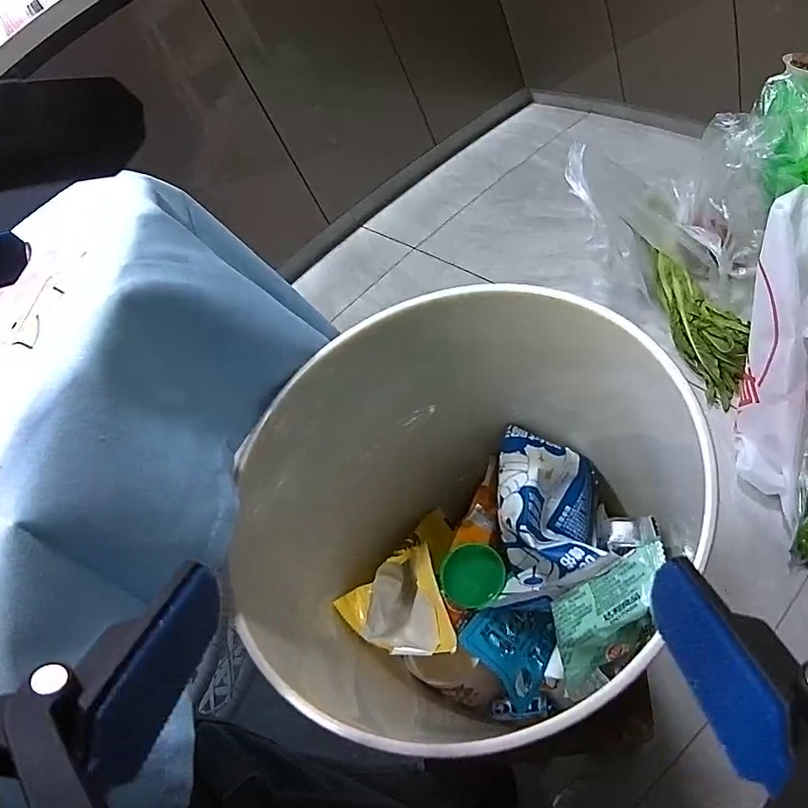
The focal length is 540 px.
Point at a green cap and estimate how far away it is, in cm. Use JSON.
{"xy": [472, 569], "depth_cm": 29.5}
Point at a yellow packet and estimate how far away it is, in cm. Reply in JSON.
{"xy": [394, 613], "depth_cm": 28.3}
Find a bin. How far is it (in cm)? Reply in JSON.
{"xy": [385, 431], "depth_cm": 29.7}
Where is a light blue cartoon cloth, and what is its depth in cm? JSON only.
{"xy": [65, 419], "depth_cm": 14.4}
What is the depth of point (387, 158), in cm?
113.1
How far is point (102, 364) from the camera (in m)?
0.16
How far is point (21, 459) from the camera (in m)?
0.13
